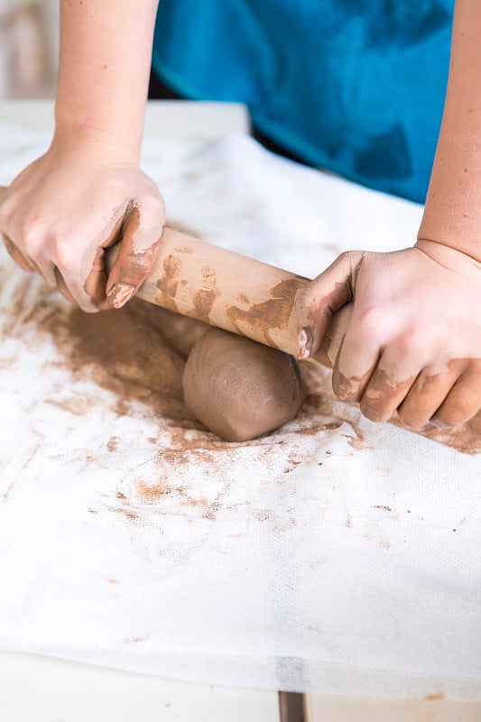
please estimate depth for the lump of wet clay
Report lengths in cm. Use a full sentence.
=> The distance between the lens and the lump of wet clay is 66.9 centimetres.
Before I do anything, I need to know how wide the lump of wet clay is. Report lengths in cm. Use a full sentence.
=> The width of the lump of wet clay is 7.5 centimetres.
